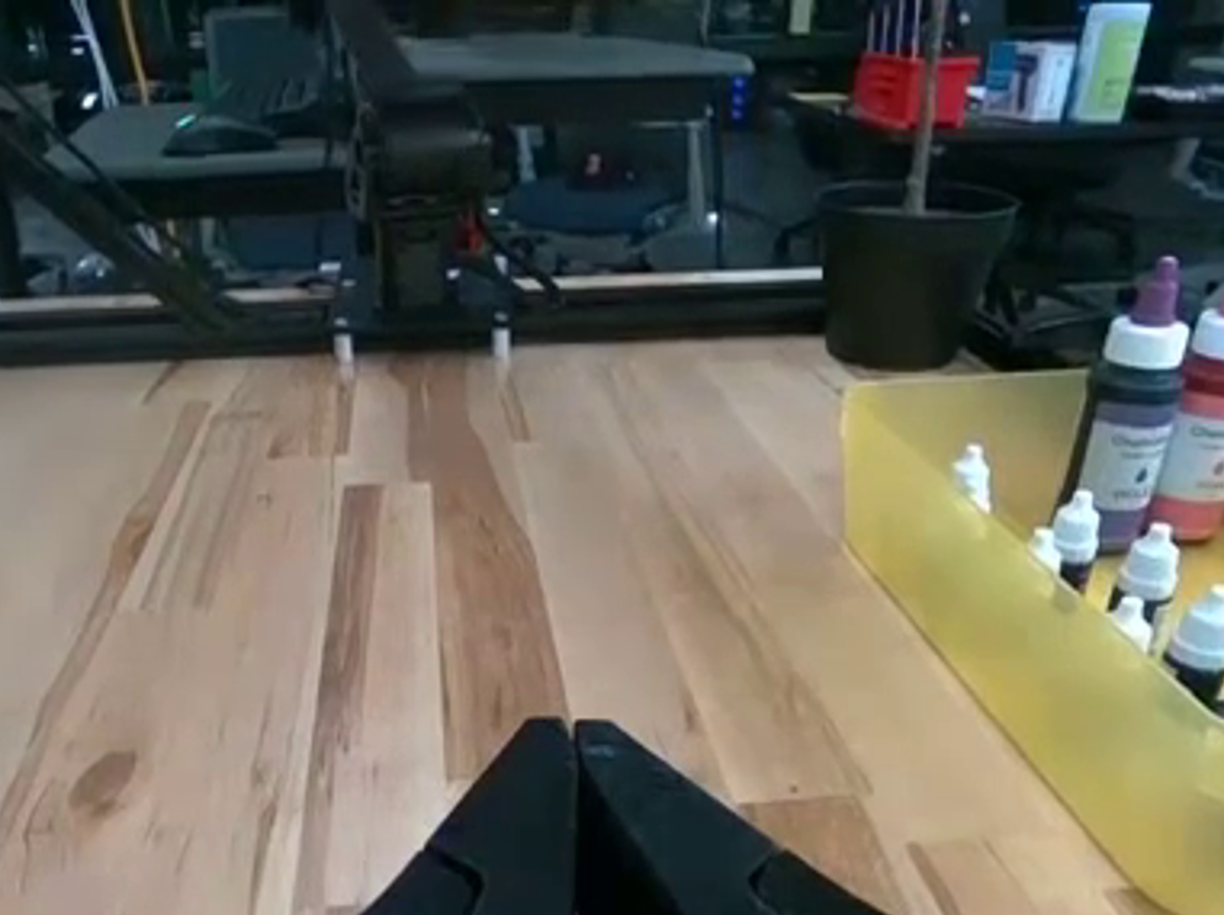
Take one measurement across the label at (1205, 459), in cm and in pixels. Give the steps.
Real size ≈ 3.5 cm
Opposite edges: (1195, 498), (1217, 418)
Apparent size = √((1217 − 1195)² + (498 − 418)²) = 83 px
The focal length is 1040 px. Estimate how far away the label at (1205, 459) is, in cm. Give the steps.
Depth = focal length × real size / apparent size = 1040 × 3.5 / 83 = 43.9 cm
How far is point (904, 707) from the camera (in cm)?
36.1
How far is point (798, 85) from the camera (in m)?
3.17
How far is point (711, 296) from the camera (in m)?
0.77
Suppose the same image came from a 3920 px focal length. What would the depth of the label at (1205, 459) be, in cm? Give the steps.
Depth = focal length × real size / apparent size = 3920 × 3.5 / 83 = 165.3 cm
